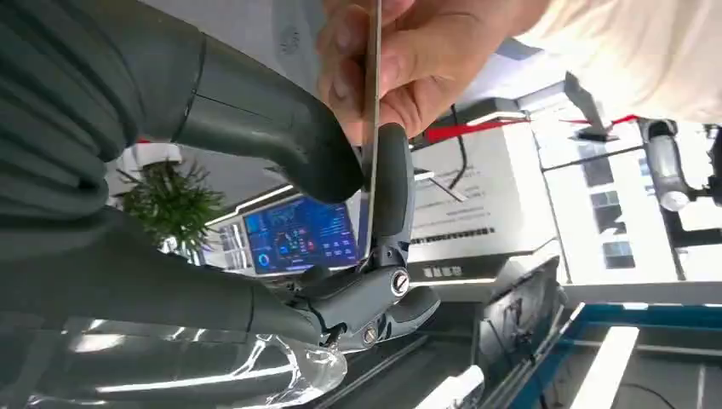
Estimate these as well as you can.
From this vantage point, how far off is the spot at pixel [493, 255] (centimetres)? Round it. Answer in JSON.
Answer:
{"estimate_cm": 506}
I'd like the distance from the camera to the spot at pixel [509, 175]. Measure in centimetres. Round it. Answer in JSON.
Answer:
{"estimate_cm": 476}
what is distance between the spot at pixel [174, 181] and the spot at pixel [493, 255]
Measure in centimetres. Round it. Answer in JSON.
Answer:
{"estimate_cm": 411}
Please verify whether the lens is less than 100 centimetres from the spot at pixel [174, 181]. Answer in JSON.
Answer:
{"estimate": false}
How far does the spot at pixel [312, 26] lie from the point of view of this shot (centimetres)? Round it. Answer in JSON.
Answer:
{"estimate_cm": 111}
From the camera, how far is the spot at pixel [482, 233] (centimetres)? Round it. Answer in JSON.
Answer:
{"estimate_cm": 510}
